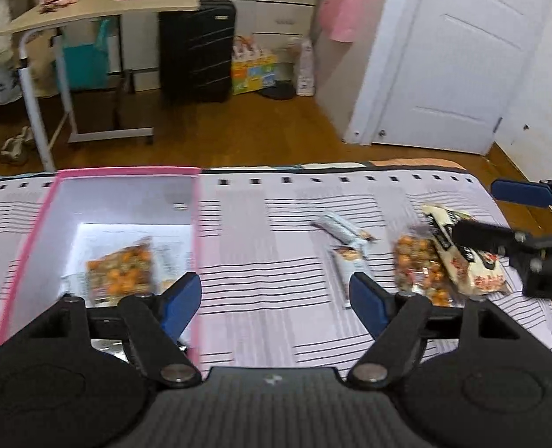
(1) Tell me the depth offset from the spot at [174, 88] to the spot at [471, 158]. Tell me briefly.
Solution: My estimate is 0.22 m.
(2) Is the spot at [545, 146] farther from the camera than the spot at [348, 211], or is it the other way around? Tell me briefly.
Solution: The spot at [545, 146], by depth.
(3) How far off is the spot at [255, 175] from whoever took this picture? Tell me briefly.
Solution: The depth is 0.59 m.
